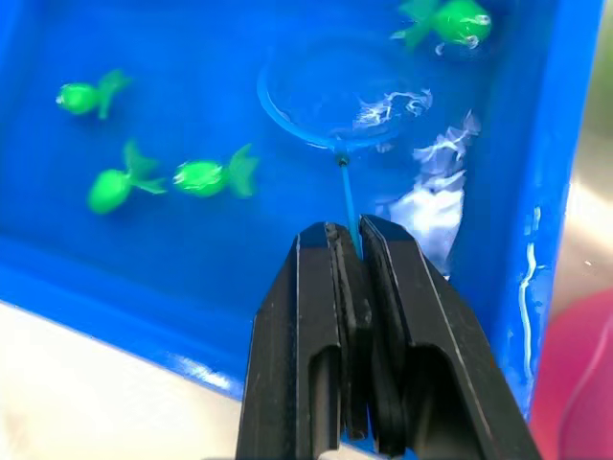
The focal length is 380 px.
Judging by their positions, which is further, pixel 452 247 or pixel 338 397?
pixel 452 247

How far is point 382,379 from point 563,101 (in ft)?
0.30

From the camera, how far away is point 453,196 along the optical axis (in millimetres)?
144

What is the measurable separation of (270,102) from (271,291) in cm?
11.3

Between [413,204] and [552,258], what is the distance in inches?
2.41

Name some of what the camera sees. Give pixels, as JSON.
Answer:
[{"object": "net", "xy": [325, 101]}]

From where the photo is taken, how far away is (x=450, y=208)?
143 mm

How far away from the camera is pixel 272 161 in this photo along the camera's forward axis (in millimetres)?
156

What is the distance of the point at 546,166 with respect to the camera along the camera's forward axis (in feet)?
0.31

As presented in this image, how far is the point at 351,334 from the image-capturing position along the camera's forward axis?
61mm

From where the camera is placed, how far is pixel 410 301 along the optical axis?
0.06 m

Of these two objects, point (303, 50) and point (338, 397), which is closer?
point (338, 397)

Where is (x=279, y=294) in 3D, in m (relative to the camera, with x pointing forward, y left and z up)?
(0.067, 0.005, -0.012)

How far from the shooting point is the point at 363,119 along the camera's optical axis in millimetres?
156

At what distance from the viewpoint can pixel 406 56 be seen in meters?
0.16

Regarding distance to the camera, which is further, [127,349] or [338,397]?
[127,349]

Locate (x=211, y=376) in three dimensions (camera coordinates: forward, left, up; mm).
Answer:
(97, 25, -38)
